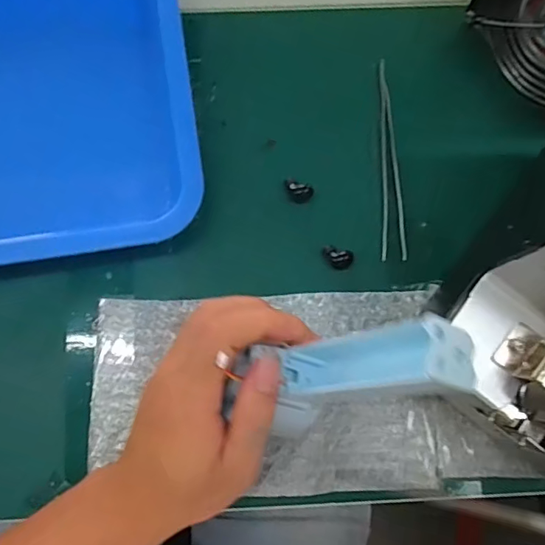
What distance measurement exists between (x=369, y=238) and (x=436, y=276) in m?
0.05

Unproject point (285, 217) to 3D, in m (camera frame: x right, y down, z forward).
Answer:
(0.009, -0.038, 0.359)

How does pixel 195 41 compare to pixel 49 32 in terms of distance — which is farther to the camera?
pixel 49 32

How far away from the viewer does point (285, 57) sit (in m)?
0.40

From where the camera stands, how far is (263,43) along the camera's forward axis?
1.306ft

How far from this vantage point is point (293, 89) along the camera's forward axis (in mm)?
389

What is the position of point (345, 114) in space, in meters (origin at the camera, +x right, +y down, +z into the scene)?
(0.053, -0.114, 0.377)

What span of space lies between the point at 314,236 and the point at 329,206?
2.3 cm

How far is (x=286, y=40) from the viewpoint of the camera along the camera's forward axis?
40.0 cm

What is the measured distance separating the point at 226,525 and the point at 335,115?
1.204 ft

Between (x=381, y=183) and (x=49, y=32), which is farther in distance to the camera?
(x=49, y=32)

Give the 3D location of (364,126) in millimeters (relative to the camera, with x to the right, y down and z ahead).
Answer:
(65, -103, 369)

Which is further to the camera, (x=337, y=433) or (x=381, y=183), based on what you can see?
(x=381, y=183)

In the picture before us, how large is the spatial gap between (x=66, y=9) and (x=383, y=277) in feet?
1.12

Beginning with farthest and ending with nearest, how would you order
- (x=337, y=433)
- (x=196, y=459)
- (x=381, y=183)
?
(x=381, y=183)
(x=337, y=433)
(x=196, y=459)

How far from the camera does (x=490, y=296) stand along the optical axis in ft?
0.88

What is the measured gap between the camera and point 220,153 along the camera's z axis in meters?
0.36

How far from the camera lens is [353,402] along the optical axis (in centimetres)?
33.0

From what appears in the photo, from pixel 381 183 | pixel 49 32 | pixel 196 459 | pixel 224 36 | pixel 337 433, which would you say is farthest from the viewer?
pixel 49 32

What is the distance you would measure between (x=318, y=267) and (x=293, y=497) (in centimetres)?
14.8

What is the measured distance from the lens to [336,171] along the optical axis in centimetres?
36.1

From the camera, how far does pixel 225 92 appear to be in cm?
37.9

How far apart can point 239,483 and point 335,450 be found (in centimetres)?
8.8
